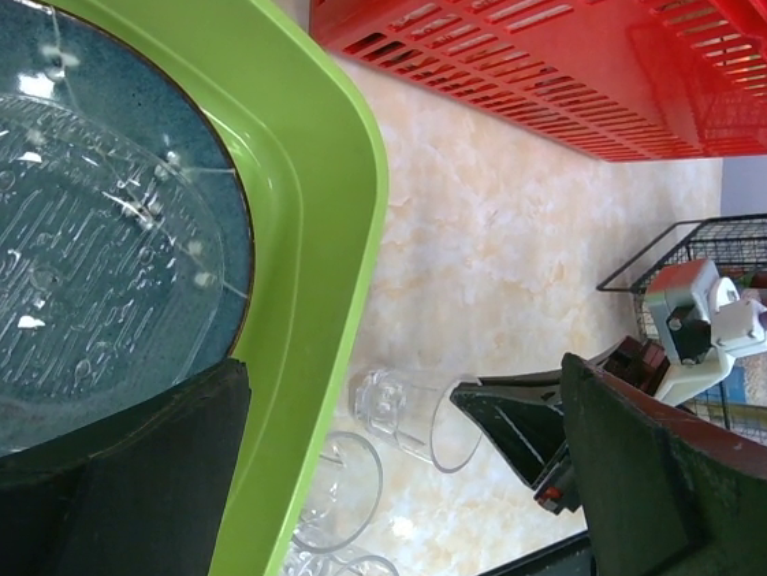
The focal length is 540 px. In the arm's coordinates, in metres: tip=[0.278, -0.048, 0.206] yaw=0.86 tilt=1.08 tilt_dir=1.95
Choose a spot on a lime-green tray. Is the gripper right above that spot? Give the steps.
Lime-green tray: at (295, 123)
Going straight down, the gripper lands at: (195, 347)
Error right in the image ≈ 0.041 m
Error up in the image ≈ 0.118 m
Image right, in the arm's axes = (cos(yaw), sin(yaw)) = (cos(0.86), sin(0.86)) = (0.652, 0.758)
Image up, in the arm's axes = (-sin(yaw), cos(yaw)) = (-0.758, 0.652)
Move = error right × image right + error up × image up = 0.041 × (0.652, 0.758) + 0.118 × (-0.758, 0.652) = (-0.063, 0.108) m
New position = tip + move = (0.278, -0.048) + (-0.063, 0.108) = (0.215, 0.060) m
Distance to move = √((-0.063)² + 0.108²) = 0.125 m
Lined up (within 0.02 m)? 0.125 ≥ 0.02, so no
